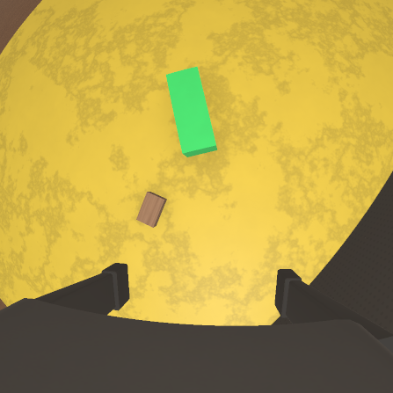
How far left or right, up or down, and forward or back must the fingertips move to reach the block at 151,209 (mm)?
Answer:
77 to the left, 43 up and 164 forward
